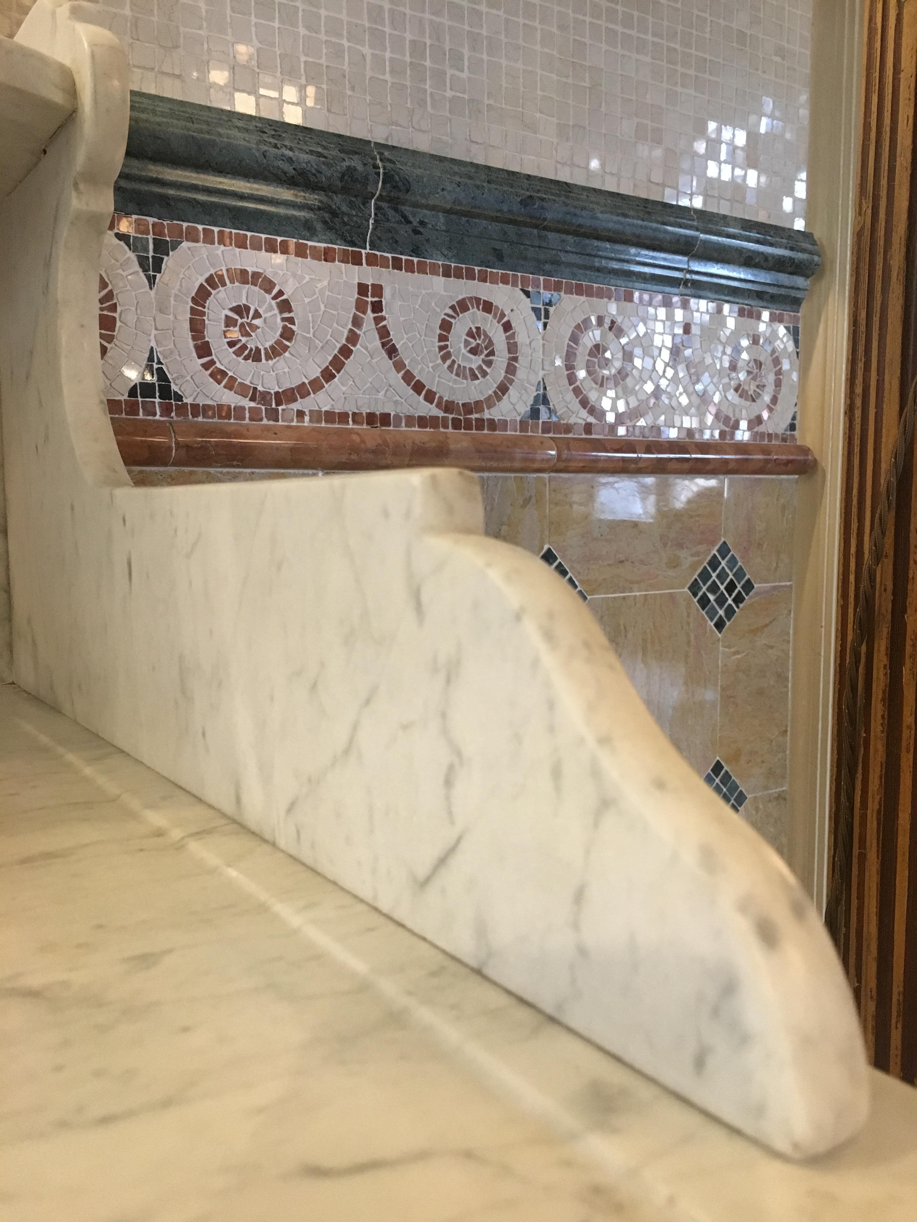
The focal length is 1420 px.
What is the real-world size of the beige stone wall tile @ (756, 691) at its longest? 15.7cm
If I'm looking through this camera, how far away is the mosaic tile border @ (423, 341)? 89.7cm
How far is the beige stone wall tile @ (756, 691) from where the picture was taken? 107.7cm
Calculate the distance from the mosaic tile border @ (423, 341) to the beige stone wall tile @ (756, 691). 38.4cm
